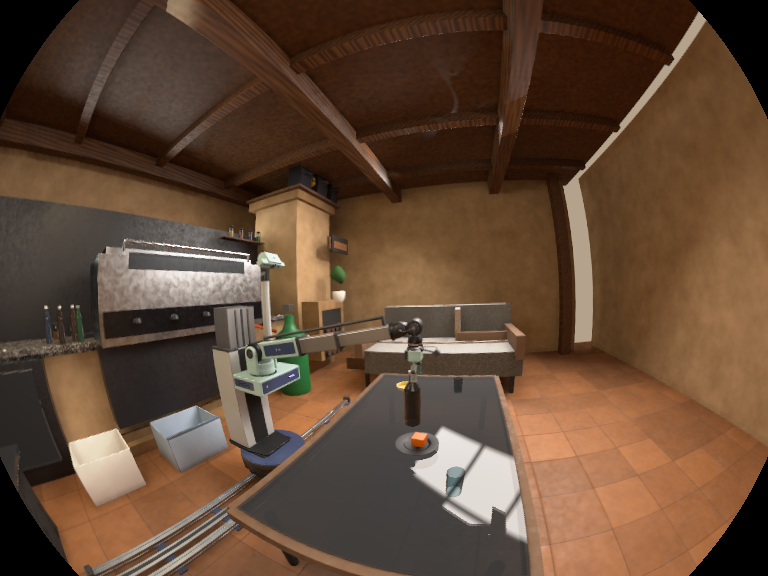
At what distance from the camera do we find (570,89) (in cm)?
142.8

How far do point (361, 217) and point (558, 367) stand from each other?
14.071 feet

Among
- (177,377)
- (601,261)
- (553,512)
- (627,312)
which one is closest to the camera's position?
(553,512)

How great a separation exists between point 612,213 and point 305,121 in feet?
14.568

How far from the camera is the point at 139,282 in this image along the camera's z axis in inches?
47.21

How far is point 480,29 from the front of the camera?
0.976 metres

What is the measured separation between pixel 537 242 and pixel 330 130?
366.2cm

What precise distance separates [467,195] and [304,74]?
3.407 metres

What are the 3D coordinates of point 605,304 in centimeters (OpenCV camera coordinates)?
(372.2, 27.7, 309.5)

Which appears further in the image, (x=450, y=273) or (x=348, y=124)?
(x=450, y=273)

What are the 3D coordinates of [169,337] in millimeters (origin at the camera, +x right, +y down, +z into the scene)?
(-1648, 380, 1425)

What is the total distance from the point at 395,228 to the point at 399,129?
2.272 metres

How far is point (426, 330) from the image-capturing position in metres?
3.490

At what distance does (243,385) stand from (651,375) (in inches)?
163.08

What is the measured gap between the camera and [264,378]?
118.1 centimetres

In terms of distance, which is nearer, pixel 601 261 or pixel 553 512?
pixel 553 512

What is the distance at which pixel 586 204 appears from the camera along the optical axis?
3.463 meters

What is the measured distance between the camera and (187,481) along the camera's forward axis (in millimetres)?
944

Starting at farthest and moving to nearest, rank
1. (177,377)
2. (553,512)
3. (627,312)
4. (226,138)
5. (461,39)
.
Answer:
(627,312)
(226,138)
(177,377)
(461,39)
(553,512)

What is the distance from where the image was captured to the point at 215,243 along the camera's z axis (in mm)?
2805

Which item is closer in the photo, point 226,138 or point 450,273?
point 226,138

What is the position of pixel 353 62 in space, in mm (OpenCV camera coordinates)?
(-250, -1850, 1482)

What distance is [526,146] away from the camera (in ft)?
8.845
